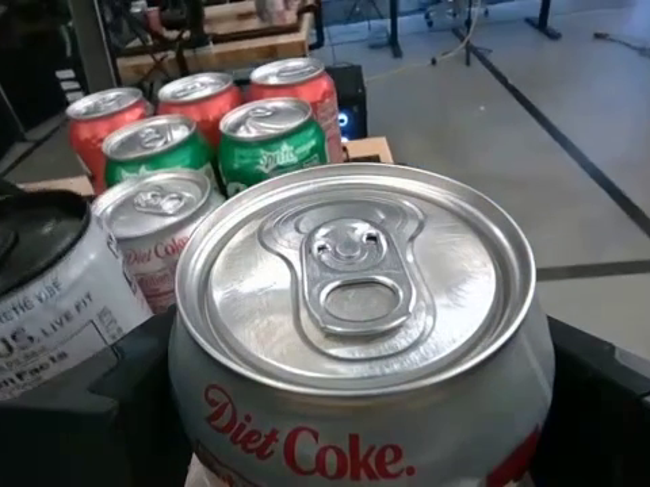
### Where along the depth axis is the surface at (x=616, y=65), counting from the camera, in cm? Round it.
Looks like 331 centimetres.

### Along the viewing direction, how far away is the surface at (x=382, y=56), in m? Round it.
Estimated at 4.10 metres.

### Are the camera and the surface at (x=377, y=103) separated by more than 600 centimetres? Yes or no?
No.

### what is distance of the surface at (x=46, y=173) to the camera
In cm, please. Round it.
The surface at (x=46, y=173) sits about 290 centimetres away.

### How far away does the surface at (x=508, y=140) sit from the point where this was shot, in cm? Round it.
About 259 centimetres.

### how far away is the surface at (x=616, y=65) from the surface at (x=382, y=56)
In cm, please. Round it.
Just about 189 centimetres.

